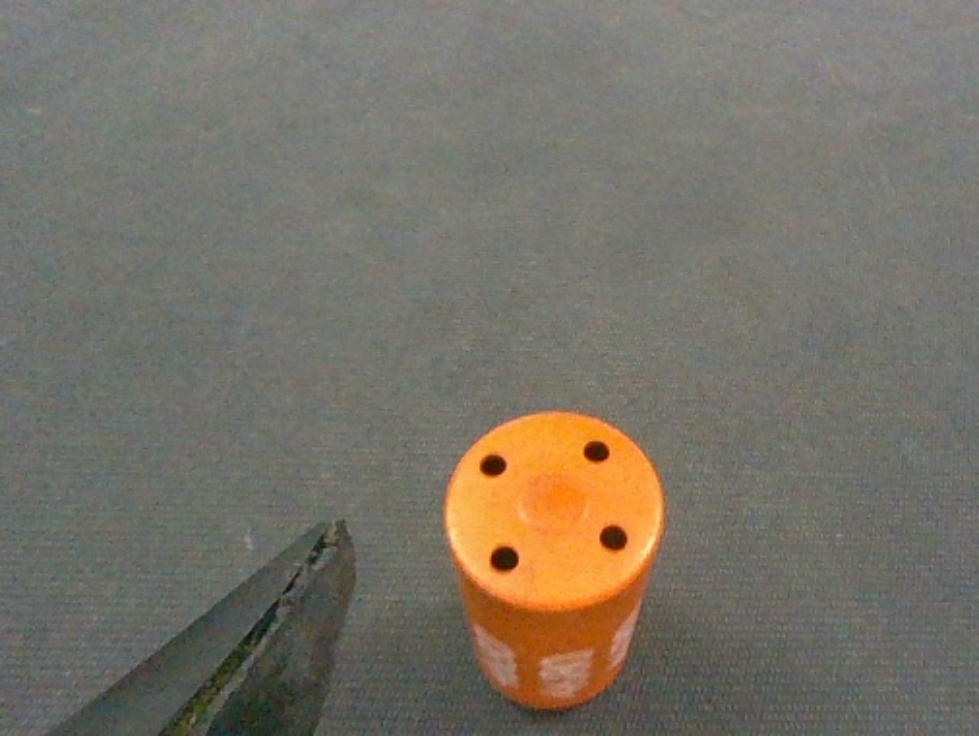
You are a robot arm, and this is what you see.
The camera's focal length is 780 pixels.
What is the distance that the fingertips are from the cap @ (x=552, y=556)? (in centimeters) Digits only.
4.9

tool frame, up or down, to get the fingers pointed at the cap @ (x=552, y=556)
down

